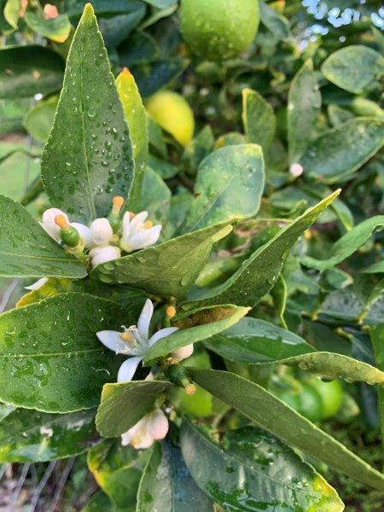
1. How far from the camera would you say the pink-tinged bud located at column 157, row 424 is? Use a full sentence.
The pink-tinged bud located at column 157, row 424 has a depth from the camera of 406 mm.
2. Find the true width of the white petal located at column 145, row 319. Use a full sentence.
The white petal located at column 145, row 319 has a width of 5 mm.
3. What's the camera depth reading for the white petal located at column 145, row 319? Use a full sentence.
The white petal located at column 145, row 319 is at a depth of 386 mm.
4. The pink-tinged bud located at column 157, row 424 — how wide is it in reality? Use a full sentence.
The breadth of the pink-tinged bud located at column 157, row 424 is about 10 mm.
